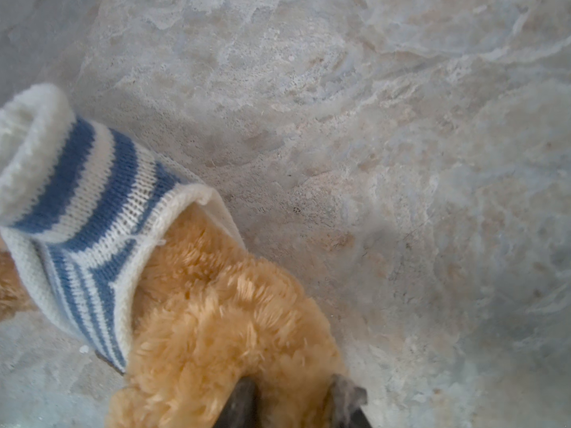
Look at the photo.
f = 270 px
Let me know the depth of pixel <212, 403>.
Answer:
From where the picture was taken, pixel <212, 403> is about 3.4 inches away.
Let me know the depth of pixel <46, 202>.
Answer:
From where the picture was taken, pixel <46, 202> is about 4.0 inches away.
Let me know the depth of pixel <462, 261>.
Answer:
From where the picture was taken, pixel <462, 261> is about 7.7 inches away.
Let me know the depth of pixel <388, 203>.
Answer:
From where the picture was taken, pixel <388, 203> is about 8.4 inches away.
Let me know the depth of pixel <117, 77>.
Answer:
From where the picture was taken, pixel <117, 77> is about 11.1 inches away.
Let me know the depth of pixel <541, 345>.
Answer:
From where the picture was taken, pixel <541, 345> is about 6.9 inches away.
